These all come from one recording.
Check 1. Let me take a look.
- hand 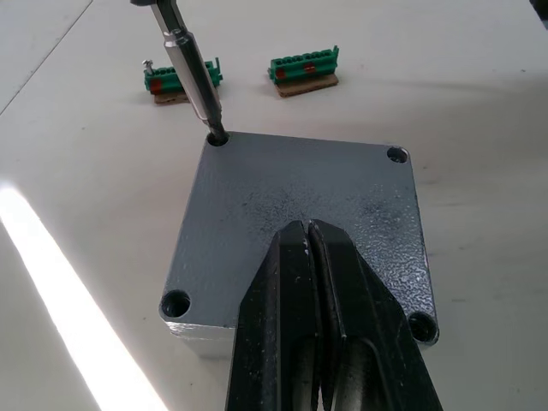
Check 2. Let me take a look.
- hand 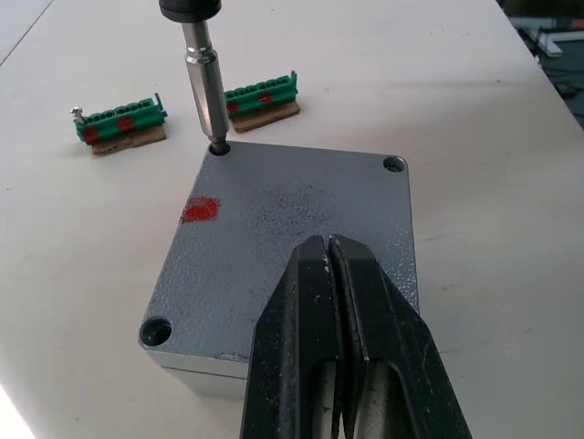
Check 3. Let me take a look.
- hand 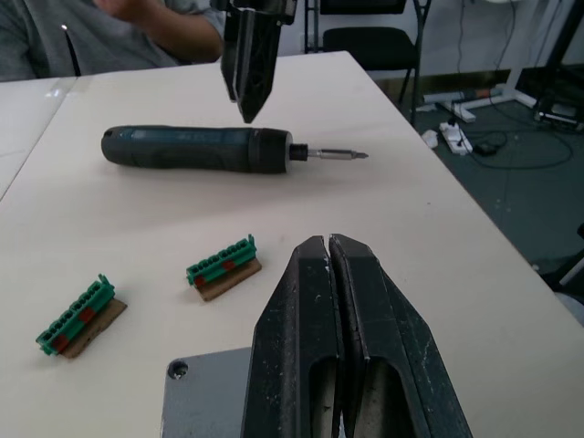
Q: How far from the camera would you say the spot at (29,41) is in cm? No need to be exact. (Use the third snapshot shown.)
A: 67
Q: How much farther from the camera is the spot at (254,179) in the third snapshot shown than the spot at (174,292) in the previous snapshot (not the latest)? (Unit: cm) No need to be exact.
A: 21
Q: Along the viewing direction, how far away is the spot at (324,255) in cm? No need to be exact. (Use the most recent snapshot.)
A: 8
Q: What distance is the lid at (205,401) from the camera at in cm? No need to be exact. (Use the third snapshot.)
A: 12
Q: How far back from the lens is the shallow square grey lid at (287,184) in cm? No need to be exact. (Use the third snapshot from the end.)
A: 12
